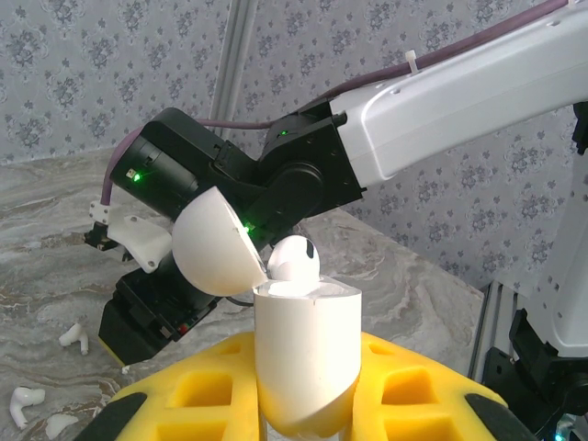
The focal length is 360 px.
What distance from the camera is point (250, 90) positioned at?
2.850ft

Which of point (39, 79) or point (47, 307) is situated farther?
point (39, 79)

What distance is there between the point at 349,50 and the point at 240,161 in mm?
552

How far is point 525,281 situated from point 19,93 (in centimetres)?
91.7

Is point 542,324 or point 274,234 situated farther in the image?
point 542,324

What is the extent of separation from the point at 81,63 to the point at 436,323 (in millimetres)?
705

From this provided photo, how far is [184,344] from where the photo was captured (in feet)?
1.263

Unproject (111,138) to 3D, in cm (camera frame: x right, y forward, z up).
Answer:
(-36.8, 70.4, 16.3)

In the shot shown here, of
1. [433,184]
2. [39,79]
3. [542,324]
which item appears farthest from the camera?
[433,184]

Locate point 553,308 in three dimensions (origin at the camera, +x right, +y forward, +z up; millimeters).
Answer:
(241, 337, -82)

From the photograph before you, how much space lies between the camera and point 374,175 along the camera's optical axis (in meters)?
0.243

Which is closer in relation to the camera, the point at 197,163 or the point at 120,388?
the point at 197,163

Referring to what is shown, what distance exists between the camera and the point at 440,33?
0.630 m

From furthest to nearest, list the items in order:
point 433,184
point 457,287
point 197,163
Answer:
1. point 433,184
2. point 457,287
3. point 197,163

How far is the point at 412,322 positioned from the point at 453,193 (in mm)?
298

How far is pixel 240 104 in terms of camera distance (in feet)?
2.944

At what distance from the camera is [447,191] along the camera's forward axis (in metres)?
0.704

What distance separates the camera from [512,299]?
2.199ft

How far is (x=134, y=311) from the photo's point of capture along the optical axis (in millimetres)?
281

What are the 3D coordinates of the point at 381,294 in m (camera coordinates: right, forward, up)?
(0.130, 0.562, -0.114)

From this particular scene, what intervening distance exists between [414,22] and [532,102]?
51.3cm

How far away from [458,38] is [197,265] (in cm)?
62.9

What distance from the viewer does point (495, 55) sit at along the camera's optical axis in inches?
8.40
